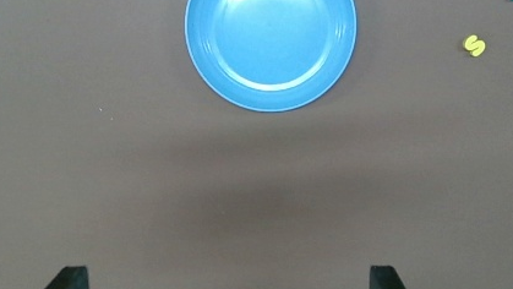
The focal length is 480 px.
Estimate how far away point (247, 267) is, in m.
0.619
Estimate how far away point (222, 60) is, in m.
0.568
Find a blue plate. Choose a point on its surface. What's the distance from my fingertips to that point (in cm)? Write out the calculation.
Where the fingertips would meet: at (231, 276), depth: about 16.4 cm
Blue plate: at (272, 6), depth: about 55.9 cm
Ahead = object depth - fingertip depth = 55.9 - 16.4 = 39.5 cm
Right of the fingertips: about 2.4 cm
Down from the fingertips: about -16.9 cm
Total distance = sqrt(ahead^2 + right^2 + down^2) = sqrt(39.5^2 + 2.4^2 + (-16.9)^2) = 43.0 cm
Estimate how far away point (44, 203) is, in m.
0.614
